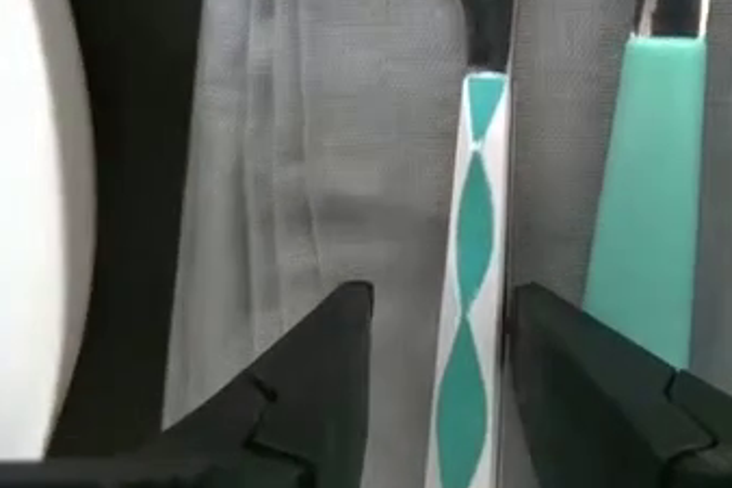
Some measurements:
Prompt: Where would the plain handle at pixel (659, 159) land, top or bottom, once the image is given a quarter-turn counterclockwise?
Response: top

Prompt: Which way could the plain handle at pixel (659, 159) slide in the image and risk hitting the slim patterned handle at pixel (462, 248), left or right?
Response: left

